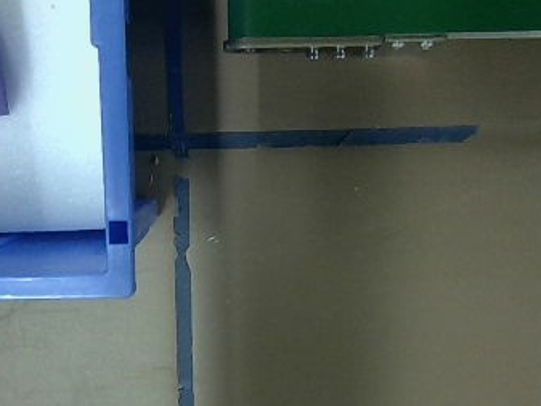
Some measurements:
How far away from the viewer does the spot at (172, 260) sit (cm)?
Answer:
46.7 cm.
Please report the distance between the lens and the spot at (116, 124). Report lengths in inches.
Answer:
13.0 in.
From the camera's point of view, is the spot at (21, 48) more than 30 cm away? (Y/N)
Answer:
Y.
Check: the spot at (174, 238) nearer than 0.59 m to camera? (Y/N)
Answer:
Y.
